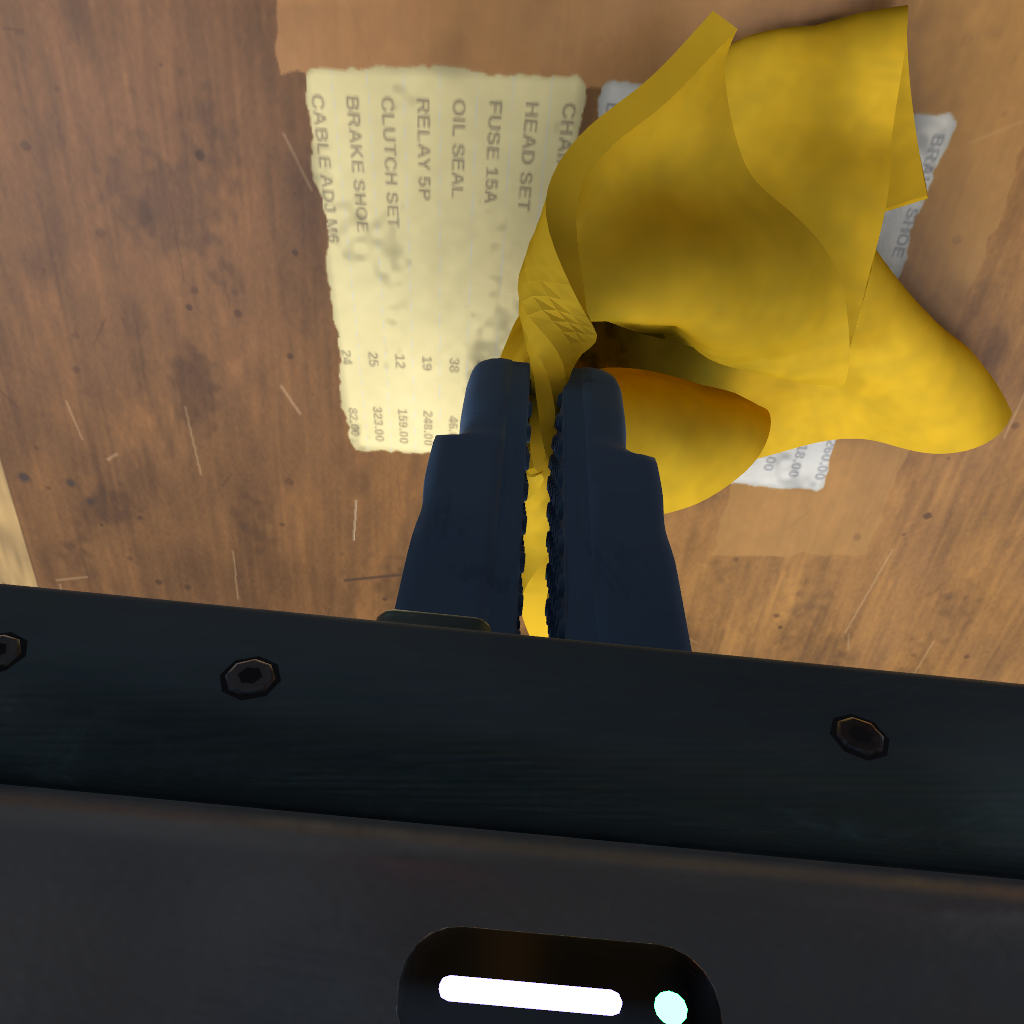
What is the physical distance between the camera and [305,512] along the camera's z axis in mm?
316

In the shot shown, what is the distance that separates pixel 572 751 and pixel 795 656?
0.301m

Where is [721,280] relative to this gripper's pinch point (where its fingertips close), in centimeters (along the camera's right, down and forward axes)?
(3.5, -2.6, 0.6)

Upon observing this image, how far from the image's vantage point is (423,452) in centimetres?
29.9

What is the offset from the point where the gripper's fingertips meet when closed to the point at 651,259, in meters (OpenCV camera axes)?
(0.020, -0.028, -0.003)

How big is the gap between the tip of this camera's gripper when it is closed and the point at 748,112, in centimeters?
10.5

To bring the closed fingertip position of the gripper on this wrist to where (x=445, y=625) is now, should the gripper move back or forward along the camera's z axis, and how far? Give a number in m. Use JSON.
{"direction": "back", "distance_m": 0.070}

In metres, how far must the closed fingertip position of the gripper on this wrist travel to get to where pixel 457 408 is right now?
0.129

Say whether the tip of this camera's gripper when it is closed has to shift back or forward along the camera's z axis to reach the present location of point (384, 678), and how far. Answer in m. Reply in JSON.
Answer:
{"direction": "back", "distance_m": 0.090}

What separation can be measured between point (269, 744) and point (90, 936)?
0.057 feet

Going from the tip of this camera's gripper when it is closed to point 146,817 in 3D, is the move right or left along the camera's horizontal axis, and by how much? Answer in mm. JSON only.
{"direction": "left", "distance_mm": 30}

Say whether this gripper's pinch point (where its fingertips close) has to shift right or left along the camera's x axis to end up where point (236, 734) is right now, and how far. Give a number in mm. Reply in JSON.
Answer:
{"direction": "left", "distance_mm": 26}

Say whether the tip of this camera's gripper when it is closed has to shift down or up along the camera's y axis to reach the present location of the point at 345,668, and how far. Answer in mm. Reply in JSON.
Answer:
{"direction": "down", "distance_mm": 32}

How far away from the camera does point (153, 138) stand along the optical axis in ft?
0.800

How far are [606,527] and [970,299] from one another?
0.665 ft

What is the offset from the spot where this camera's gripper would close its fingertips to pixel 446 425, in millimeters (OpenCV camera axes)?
(-27, -10, 130)

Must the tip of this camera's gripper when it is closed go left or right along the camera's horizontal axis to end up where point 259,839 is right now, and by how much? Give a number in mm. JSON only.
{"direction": "left", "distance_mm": 22}

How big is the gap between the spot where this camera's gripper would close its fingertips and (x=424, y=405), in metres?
0.132

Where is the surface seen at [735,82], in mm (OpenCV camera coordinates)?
(54, -103, 210)

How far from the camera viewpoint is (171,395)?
0.952 ft
